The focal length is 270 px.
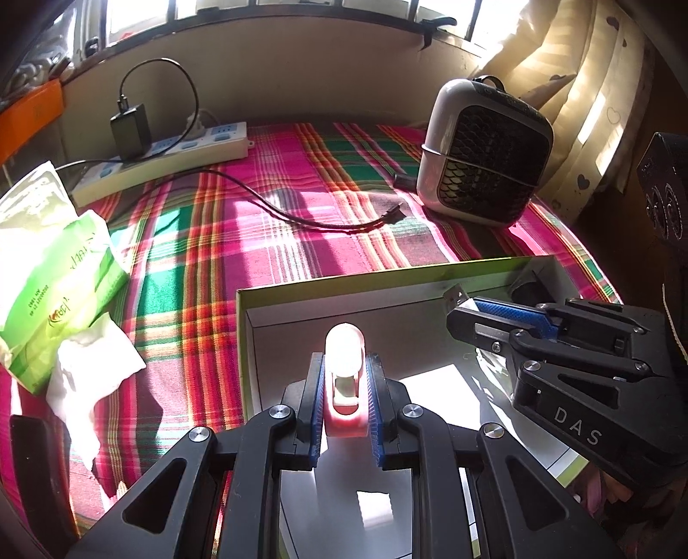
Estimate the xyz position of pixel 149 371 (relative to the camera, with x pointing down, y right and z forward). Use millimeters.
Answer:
(46, -114, 120)

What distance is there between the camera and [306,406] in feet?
0.270

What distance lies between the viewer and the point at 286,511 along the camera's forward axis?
0.089 metres

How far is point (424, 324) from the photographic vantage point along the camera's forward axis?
0.160 meters

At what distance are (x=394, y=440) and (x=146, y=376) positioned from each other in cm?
13.9

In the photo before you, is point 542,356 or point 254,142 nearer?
point 542,356

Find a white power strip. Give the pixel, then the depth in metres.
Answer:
[172, 155], 0.228 metres

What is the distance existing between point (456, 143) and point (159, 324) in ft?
0.823

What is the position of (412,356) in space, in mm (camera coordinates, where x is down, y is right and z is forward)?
(37, 40, 147)

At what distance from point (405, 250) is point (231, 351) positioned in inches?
5.61

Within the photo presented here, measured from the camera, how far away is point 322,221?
0.684ft

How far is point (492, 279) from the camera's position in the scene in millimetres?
174

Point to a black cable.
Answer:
(302,221)

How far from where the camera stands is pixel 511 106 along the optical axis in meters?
0.140

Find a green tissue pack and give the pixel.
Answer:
[56,284]

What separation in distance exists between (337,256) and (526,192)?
187mm

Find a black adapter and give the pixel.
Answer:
(130,131)

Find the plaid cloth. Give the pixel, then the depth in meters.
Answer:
(280, 241), 0.189 meters

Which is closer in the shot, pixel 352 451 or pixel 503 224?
pixel 352 451

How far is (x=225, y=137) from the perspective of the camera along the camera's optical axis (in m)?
0.249

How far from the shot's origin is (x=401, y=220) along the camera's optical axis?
0.221 m

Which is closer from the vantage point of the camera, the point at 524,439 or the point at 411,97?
the point at 524,439

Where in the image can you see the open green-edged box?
(301,295)
